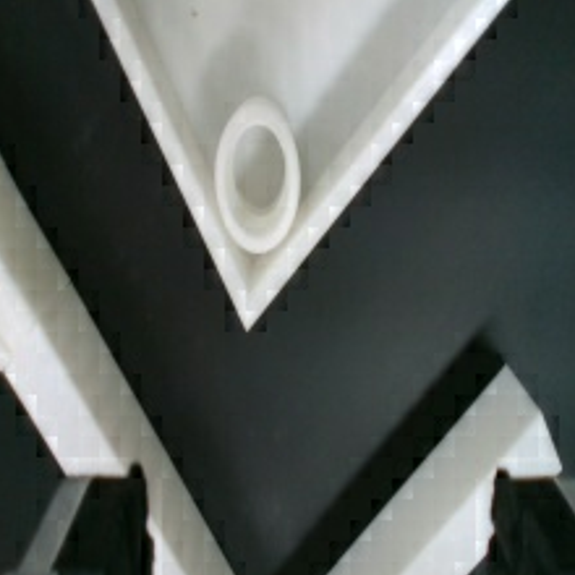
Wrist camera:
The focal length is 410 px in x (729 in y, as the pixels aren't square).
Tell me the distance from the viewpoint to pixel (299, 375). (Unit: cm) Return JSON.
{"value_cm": 20.3}
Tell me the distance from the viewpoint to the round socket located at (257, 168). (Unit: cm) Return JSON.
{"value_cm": 18.3}
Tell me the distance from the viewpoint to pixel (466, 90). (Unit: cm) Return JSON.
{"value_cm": 18.3}
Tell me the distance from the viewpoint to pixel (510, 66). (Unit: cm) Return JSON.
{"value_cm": 18.3}
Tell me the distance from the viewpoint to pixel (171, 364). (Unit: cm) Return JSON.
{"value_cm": 19.9}
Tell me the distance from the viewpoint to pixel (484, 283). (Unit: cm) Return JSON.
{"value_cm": 19.9}
